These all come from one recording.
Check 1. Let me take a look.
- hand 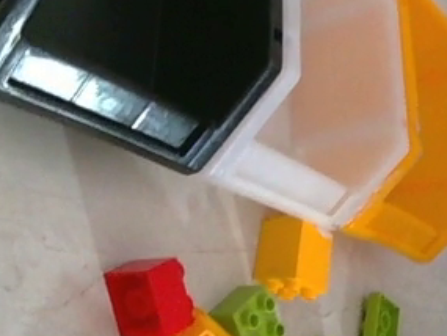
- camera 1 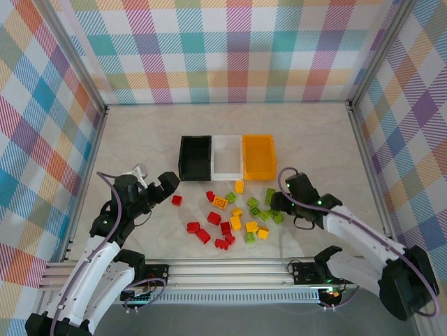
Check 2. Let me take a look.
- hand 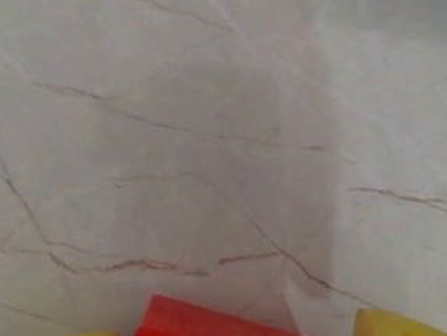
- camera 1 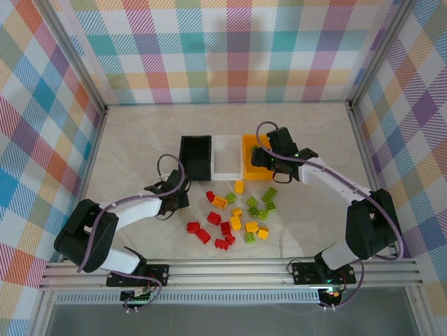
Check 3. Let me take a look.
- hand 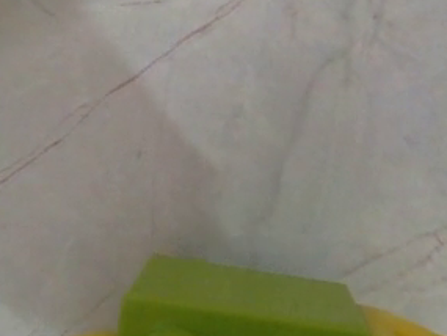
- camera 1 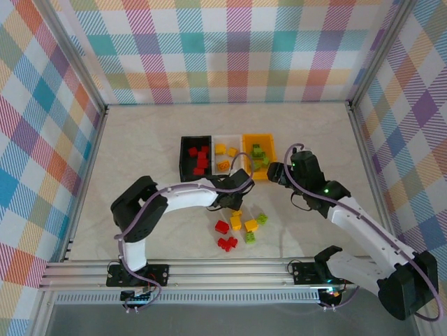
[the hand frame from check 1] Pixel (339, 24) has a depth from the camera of 16.1 inches.
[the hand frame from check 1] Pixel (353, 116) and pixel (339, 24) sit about 2.7 inches from each other.
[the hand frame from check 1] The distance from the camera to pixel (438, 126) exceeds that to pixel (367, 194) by 4.2 inches.
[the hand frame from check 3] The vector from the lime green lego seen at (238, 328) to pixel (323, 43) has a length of 2.0 inches.
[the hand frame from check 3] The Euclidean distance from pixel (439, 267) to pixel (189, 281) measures 1.8 inches.
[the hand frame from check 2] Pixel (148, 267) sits 3.9 inches from the camera.
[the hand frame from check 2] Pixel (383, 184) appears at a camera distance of 3.9 inches.
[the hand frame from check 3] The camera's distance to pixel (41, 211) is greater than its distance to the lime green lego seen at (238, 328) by 1.2 inches.
